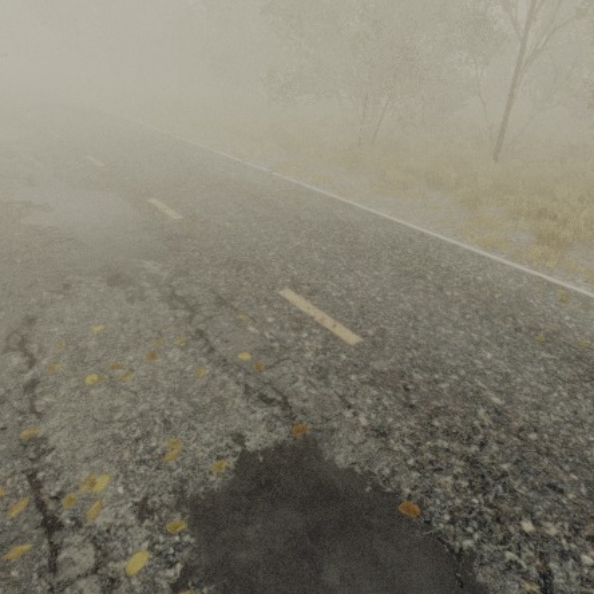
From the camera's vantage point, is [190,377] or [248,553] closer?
[248,553]

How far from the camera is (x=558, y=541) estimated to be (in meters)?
2.69

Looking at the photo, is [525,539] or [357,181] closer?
[525,539]

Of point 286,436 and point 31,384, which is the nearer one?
point 286,436

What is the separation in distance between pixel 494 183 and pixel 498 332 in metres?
8.58

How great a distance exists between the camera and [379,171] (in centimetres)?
1142

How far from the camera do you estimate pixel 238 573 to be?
107 inches

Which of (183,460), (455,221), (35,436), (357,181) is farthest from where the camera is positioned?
(357,181)

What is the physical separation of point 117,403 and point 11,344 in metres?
1.78

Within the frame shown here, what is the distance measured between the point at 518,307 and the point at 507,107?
9.78 m

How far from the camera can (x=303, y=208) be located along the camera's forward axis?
355 inches

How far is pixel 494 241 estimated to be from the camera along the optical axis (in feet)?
25.4

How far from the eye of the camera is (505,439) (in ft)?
11.3

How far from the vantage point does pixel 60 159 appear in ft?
41.0

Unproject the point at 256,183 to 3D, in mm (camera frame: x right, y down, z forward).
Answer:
(-938, -2763, 10658)

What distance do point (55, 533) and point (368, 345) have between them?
3.08 metres

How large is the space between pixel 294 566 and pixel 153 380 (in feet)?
7.59

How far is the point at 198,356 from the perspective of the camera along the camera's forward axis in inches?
182

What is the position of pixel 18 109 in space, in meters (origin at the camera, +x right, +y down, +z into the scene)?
(-12.87, -8.78, 21.60)

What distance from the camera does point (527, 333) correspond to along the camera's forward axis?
482cm

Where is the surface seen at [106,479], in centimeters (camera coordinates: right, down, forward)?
(-141, 138, 339)

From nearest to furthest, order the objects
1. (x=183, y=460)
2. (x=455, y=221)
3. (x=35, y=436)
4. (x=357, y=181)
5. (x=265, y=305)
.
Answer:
(x=183, y=460) → (x=35, y=436) → (x=265, y=305) → (x=455, y=221) → (x=357, y=181)
